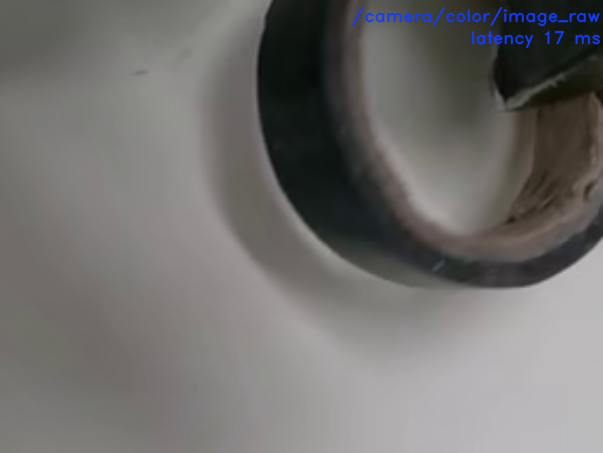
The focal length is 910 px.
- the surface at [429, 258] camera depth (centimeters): 8.9
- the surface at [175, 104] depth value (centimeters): 10.0
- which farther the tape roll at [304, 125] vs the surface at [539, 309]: surface at [539, 309]
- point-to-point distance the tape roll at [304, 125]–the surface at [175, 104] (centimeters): 1.8
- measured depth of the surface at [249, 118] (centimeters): 10.2
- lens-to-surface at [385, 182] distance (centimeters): 8.6
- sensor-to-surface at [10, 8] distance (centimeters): 9.6
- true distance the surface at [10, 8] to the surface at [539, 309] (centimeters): 7.1
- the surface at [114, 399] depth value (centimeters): 10.4
